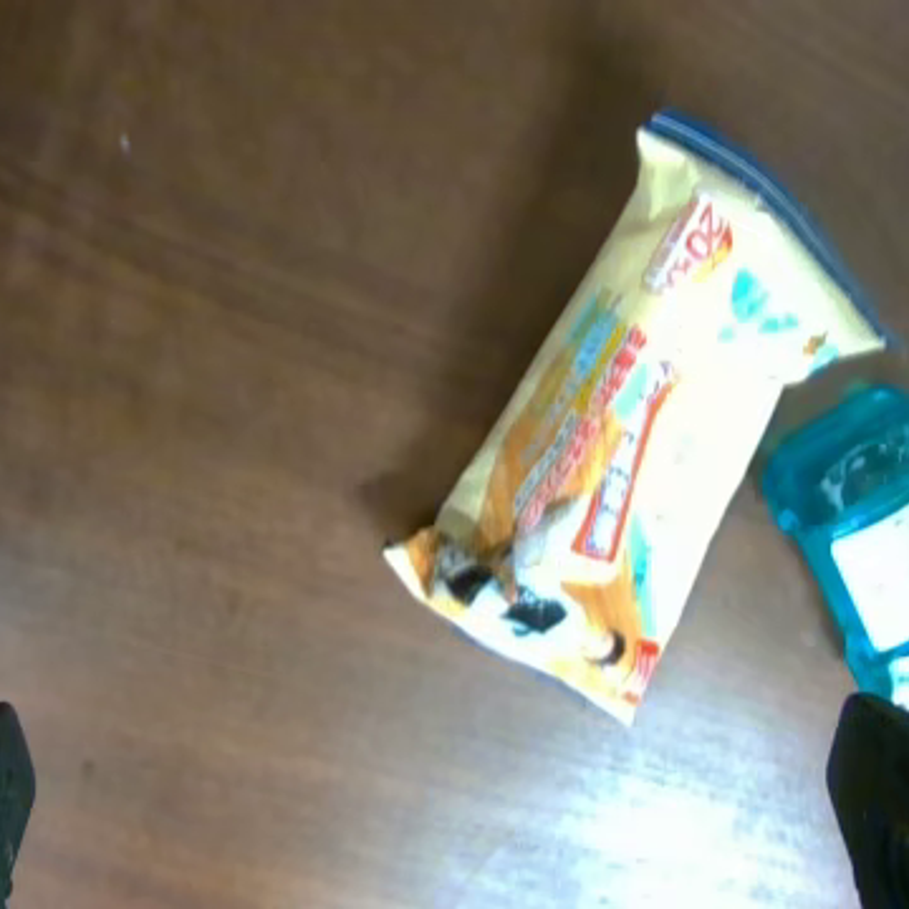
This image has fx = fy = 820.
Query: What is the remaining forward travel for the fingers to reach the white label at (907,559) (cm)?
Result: about 21.7 cm
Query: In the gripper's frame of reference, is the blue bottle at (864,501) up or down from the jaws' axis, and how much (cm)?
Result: down by 9.2 cm
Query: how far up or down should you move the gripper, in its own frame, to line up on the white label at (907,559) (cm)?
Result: down by 11.7 cm
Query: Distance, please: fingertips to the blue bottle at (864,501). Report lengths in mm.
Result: about 298 mm
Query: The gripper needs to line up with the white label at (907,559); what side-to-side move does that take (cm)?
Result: right by 19.8 cm
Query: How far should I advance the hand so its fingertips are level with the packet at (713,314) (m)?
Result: about 0.222 m
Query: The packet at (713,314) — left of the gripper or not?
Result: no
